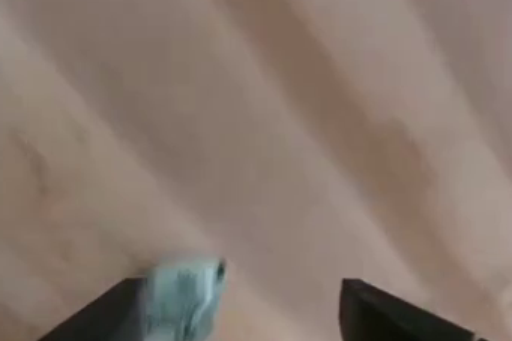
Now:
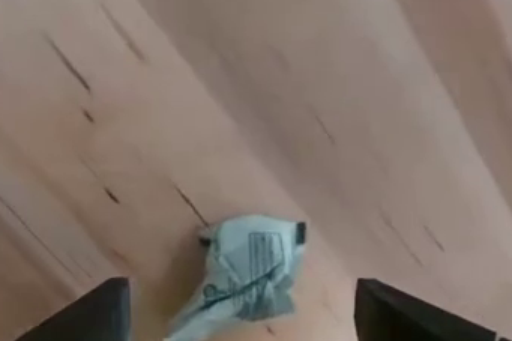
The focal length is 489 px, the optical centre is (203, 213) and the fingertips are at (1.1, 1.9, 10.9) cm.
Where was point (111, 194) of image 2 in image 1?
[64, 247]
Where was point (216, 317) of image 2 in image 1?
out of view
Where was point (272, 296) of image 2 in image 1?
[197, 325]
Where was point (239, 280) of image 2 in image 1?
[171, 311]
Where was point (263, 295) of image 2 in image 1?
[190, 324]
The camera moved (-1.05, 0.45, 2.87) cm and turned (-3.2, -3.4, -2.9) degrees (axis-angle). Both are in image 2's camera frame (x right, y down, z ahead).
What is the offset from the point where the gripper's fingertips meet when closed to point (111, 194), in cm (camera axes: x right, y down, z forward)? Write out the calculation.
Match in image 1: (64, 247)
Lens distortion: small
Corrected for the turn = (64, 247) rotated by (3.2, 3.4, 2.9) degrees = (94, 213)
Disparity in y = 213 - 194 = 19 px
Pixels from centre = 213 - 213 = 0 px
Depth = (focal length * move down - pixels from centre * move ahead) / disparity = (489 * 0.45 - 0 * 2.87) / 19 = (220.05 - 0) / 19 = 220.05 / 19 = 11.6 cm
Right of the camera = (x - centre x) * depth / focal length = (111 - 203) * 11.6 / 489 = -2.2 cm
Down from the camera = (y - centre y) * depth / focal length = (194 - 213) * 11.6 / 489 = -0.5 cm
Offset = (right, down, depth) - fingertips = (-2.2, -0.5, 11.6) - (1.1, 1.9, 10.9) = (-3.3, -2.4, 0.7) cm
Between the fingers? no
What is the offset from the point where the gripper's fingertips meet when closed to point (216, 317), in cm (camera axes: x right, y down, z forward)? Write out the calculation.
Match in image 1: out of view, so can't triangulate
Estimated depth: about 11.9 cm
Right of the camera = (x - centre x) * depth / focal length = (216 - 203) * 11.9 / 489 = 0.3 cm
Down from the camera = (y - centre y) * depth / focal length = (317 - 213) * 11.9 / 489 = 2.5 cm
Offset = (right, down, depth) - fingertips = (0.3, 2.5, 11.9) - (1.1, 1.9, 10.9) = (-0.8, 0.6, 1.0) cm
Between the fingers? maybe
